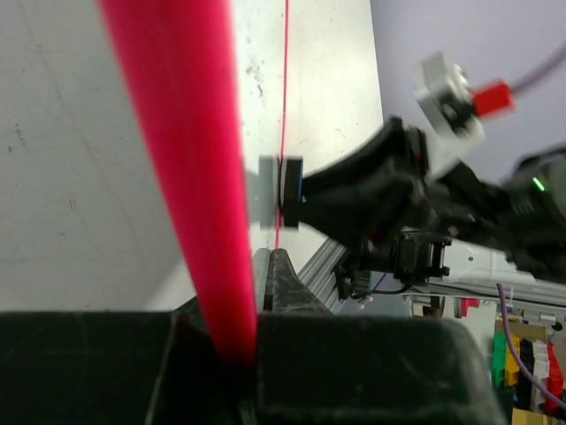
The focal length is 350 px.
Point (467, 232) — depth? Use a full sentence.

Seen from the camera, point (467, 232) lies at a depth of 294 millimetres.

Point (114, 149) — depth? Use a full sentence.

Seen from the camera, point (114, 149) lies at a depth of 242 millimetres.

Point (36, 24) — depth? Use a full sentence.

Seen from the camera, point (36, 24) lies at a depth of 199 millimetres.

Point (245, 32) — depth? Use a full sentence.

Seen from the camera, point (245, 32) lies at a depth of 350 millimetres.

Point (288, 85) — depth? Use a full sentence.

Seen from the camera, point (288, 85) lies at a depth of 420 millimetres.

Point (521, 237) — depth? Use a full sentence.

Seen from the camera, point (521, 237) lies at a depth of 278 millimetres.

